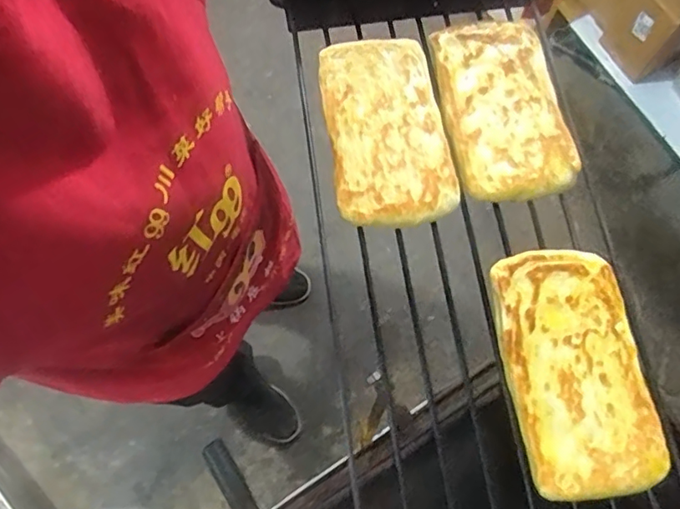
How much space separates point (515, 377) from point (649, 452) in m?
0.100

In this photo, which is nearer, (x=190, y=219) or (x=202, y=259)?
(x=190, y=219)

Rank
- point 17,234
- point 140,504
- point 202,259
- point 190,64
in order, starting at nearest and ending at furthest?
1. point 17,234
2. point 190,64
3. point 202,259
4. point 140,504

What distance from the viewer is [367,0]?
498 mm

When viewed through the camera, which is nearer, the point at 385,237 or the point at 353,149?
the point at 353,149

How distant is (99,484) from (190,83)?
3.881 ft

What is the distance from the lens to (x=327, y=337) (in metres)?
1.303

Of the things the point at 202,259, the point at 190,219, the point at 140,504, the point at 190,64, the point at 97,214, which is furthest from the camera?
the point at 140,504

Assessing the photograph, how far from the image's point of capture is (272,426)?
1.260m

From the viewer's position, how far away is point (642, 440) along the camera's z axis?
1.269 feet

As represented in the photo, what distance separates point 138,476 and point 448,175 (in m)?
1.108

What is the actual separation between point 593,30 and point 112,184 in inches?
56.24

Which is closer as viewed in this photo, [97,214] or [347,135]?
[97,214]

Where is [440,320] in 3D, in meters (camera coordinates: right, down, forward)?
(0.248, 0.163, 1.360)

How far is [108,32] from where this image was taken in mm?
296

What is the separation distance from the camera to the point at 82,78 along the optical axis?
0.284 m

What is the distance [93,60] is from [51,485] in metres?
1.276

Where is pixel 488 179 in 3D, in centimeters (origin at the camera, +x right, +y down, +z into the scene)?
(12.0, -6.0, 44.7)

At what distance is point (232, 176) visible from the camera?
0.451 meters

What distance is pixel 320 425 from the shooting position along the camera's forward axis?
1250mm

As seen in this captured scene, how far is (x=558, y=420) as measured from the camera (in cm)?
39.4

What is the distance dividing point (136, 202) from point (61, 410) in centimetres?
120.6

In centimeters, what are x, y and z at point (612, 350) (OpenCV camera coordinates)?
(20.2, 7.1, 41.0)
